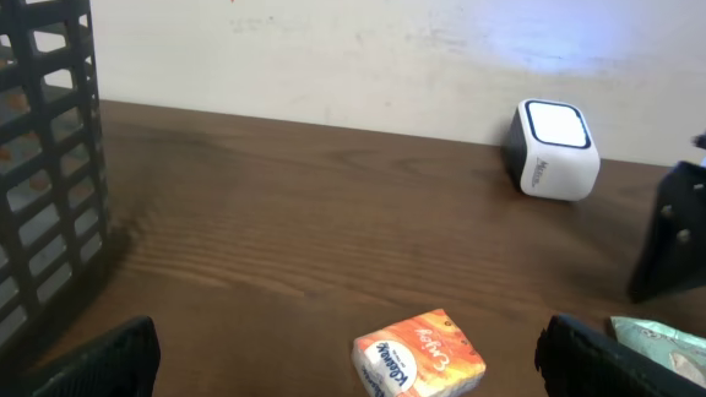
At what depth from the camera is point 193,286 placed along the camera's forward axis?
0.310 m

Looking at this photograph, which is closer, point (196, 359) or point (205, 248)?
point (196, 359)

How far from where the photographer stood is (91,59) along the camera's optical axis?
0.753ft

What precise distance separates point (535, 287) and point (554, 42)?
35.2 centimetres

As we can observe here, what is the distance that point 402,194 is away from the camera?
463 mm

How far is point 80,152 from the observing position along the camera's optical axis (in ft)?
0.797

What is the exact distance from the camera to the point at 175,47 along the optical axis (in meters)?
0.563

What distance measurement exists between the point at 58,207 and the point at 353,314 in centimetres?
20.8

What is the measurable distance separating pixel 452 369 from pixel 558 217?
0.959 feet

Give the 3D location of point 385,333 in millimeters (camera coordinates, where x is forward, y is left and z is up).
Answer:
(258, -21, -88)

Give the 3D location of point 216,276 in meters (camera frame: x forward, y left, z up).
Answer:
(0.322, 0.111, -0.063)

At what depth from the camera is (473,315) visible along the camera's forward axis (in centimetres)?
32.1

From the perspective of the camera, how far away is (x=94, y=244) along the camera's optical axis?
0.272 m

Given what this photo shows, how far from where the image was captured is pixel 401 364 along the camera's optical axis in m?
0.238

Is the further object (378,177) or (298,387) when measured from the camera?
(378,177)

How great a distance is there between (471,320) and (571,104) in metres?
0.409

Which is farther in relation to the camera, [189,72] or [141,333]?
[189,72]

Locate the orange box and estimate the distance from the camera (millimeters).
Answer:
(419,360), 242 millimeters
